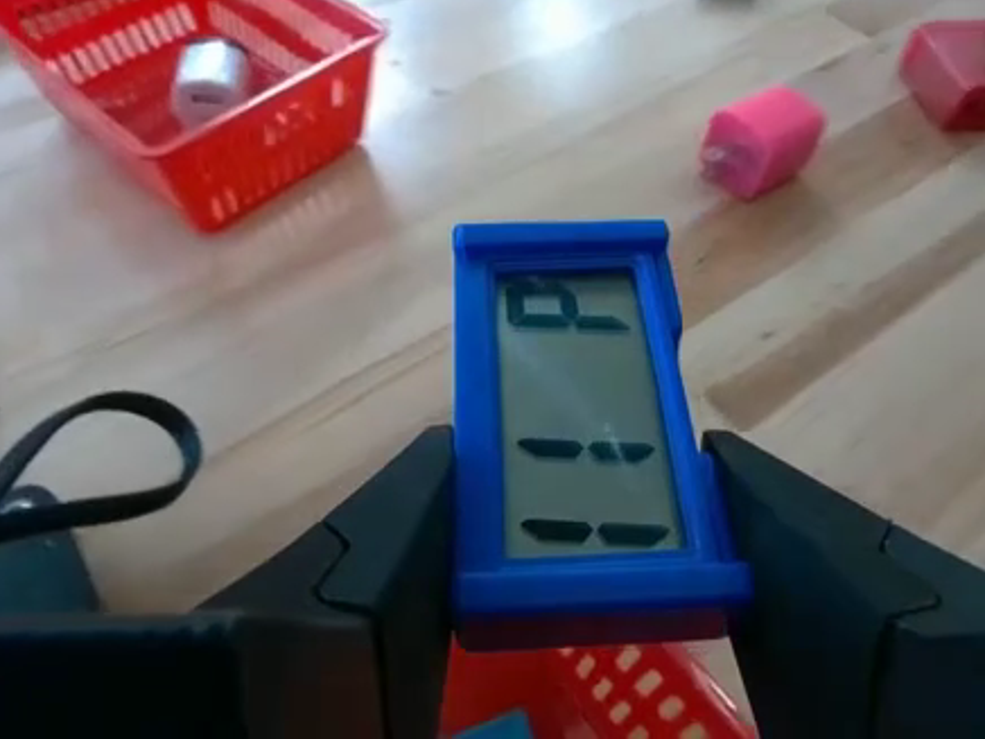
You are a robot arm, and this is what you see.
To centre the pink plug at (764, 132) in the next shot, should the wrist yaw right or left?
right
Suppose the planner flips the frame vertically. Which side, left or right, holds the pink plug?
right
